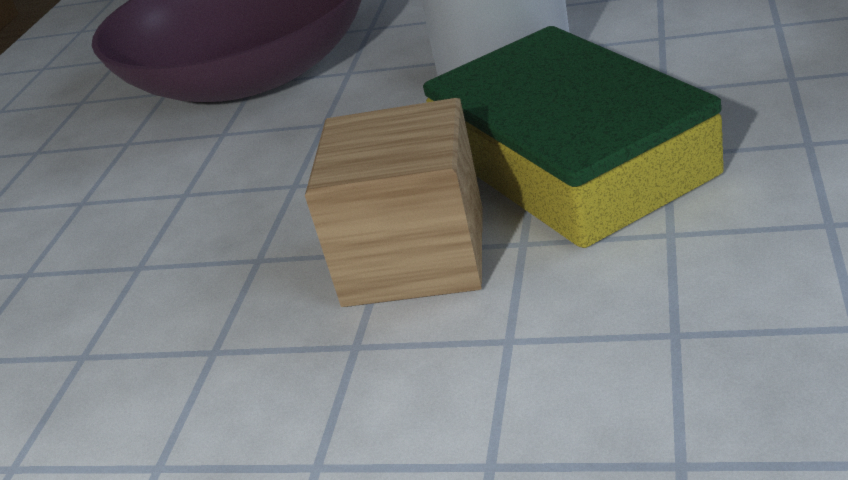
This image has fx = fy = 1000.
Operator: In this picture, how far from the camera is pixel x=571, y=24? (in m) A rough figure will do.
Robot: 0.52 m
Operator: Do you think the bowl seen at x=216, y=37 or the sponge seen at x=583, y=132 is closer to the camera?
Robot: the sponge
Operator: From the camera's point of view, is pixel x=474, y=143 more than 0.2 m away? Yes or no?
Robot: yes
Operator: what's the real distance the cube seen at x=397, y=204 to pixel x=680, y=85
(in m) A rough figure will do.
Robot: 0.12 m
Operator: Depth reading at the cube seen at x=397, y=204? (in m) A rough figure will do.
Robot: 0.34 m
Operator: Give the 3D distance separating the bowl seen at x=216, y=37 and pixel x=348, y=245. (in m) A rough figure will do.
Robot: 0.29 m
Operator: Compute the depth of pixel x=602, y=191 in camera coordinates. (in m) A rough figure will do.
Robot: 0.36 m
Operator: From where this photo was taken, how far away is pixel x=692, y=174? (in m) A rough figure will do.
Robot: 0.38 m
